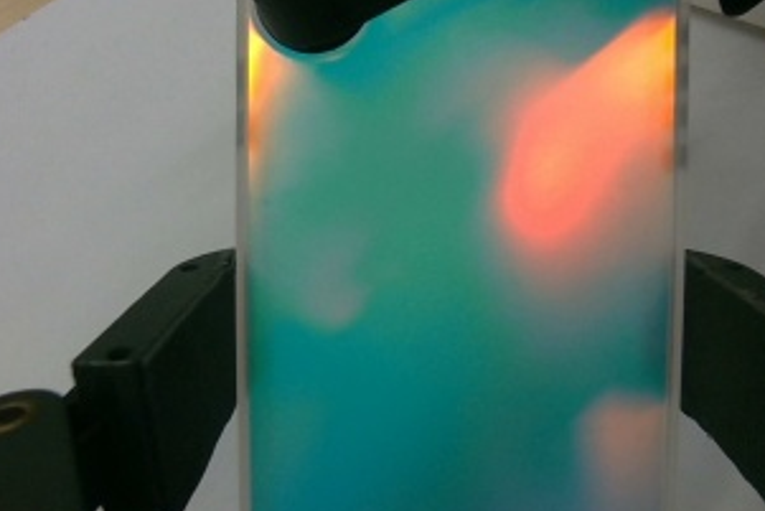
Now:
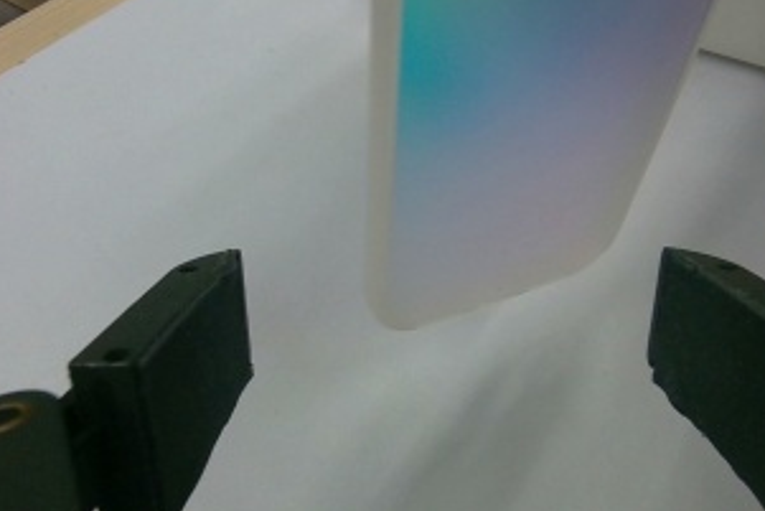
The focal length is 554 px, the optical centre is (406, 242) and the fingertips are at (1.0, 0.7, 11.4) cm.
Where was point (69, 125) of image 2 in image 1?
[68, 86]
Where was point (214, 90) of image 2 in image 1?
[214, 54]
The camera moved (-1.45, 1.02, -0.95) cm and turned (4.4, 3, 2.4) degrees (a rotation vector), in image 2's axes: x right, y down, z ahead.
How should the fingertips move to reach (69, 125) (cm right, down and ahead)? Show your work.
Same point in image 1: (68, 86)
Lens distortion: small
Without the rotation = (68, 86) rotated by (-4.4, -3, -2.4) degrees = (28, 142)
Parallax in x = 28 - 69 = -41 px
Pixels from centre = 28 - 406 = -378 px
Depth = (focal length * move right - pixels from centre * move ahead) / parallax = (554 * (-1.45) - (-378) * (-0.95)) / (-41) = (-803.3 - 359.1) / (-41) = -1162.4 / (-41) = 28.4 cm
Right of the camera ≈ -17.5 cm
Down from the camera ≈ -6.0 cm
Offset = (right, down, depth) - fingertips = (-17.5, -6.0, 28.4) - (1.0, 0.7, 11.4) = (-18.5, -6.7, 17.0) cm
Between the fingers? no
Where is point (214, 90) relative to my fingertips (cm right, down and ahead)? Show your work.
Same point in image 1: (214, 54)
Lens distortion: small
Without the rotation = (214, 54) rotated by (-4.4, -3, -2.4) degrees = (179, 106)
Parallax in x = 179 - 214 = -35 px
Pixels from centre = 179 - 406 = -227 px
Depth = (focal length * move right - pixels from centre * move ahead) / parallax = (554 * (-1.45) - (-227) * (-0.95)) / (-35) = (-803.3 - 215.65) / (-35) = -1018.95 / (-35) = 29.1 cm
Right of the camera = (x - centre x) * depth / focal length = (214 - 406) * 29.1 / 554 = -10.1 cm
Down from the camera = (y - centre y) * depth / focal length = (90 - 242) * 29.1 / 554 = -8.0 cm
Offset = (right, down, depth) - fingertips = (-10.1, -8.0, 29.1) - (1.0, 0.7, 11.4) = (-11.1, -8.7, 17.7) cm
Between the fingers? no
